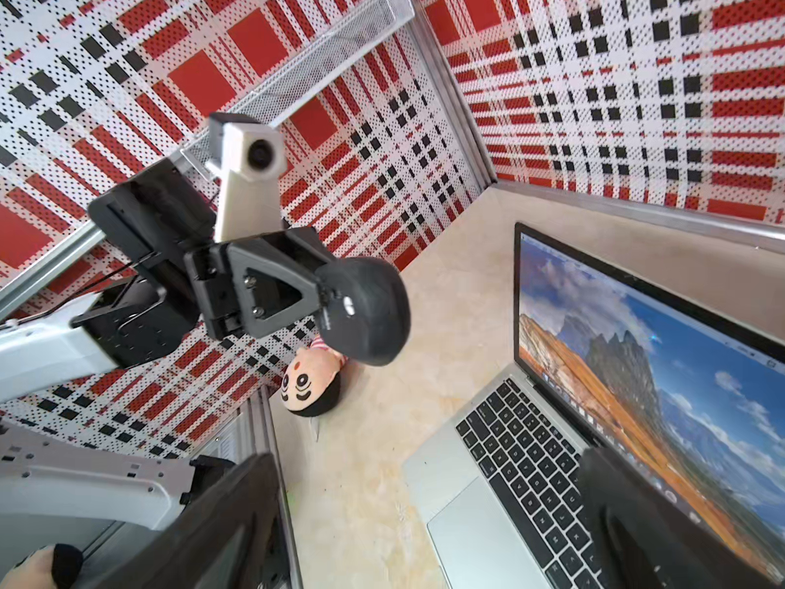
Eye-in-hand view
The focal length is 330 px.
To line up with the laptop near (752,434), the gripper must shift right.
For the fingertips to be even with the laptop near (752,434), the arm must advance 9 cm.
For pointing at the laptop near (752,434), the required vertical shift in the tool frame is down.
